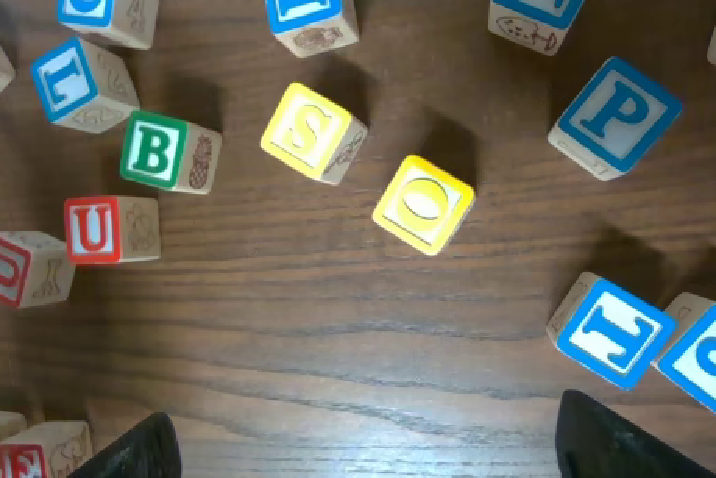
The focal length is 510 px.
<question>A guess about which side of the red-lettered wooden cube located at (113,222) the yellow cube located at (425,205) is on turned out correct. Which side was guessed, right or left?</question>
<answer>right</answer>
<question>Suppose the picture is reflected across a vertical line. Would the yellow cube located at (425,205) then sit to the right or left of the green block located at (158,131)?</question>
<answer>left</answer>
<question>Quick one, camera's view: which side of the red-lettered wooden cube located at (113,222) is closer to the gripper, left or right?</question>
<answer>right</answer>
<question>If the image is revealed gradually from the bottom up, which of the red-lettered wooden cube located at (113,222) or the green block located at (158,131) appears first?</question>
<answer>the red-lettered wooden cube</answer>
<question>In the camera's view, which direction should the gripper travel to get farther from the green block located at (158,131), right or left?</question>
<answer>right</answer>
